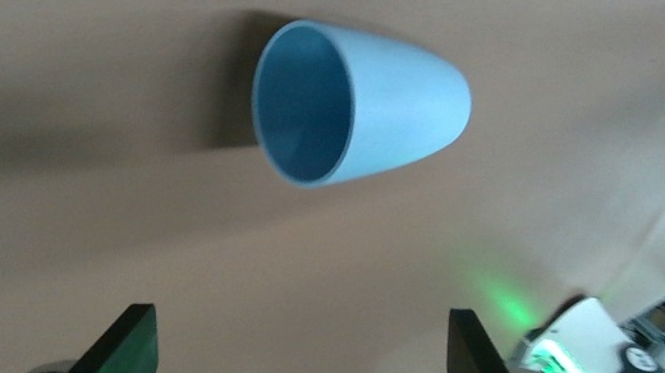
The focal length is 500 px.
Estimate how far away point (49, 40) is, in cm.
19.6
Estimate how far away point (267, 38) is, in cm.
24.8
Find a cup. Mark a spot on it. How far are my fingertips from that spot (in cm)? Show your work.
Where the fingertips would meet: pixel (302, 335), depth ≈ 16.4 cm
Cup: pixel (367, 100), depth ≈ 21.4 cm
Forward = object depth − fingertip depth = 21.4 − 16.4 = 5.0 cm
Right of the fingertips ≈ 2.5 cm
Down from the fingertips ≈ -8.3 cm
Distance = √(forward² + right² + down²) = √(5.0² + 2.5² + (-8.3)²) = 10.0 cm
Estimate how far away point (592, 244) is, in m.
0.71
